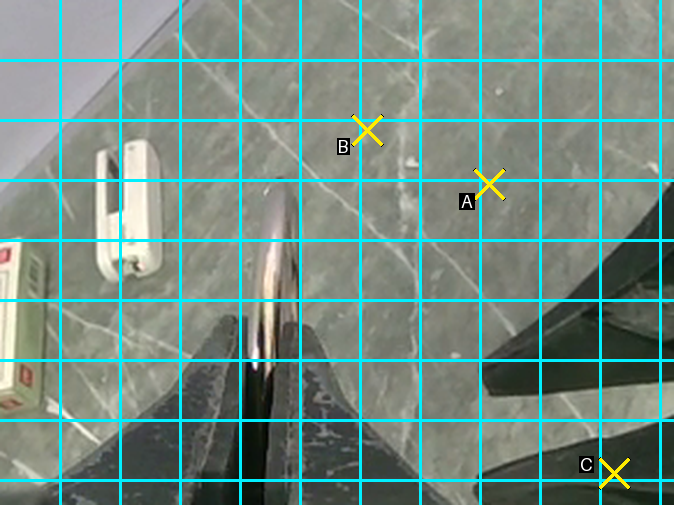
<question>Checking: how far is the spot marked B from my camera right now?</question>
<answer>Estimated at 61.2 cm.</answer>
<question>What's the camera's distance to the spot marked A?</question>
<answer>Depth: 56.2 cm.</answer>
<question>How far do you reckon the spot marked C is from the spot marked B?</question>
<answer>Roughly 43.9 cm.</answer>
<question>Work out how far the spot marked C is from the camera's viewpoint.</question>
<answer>Its depth is about 19.4 cm.</answer>
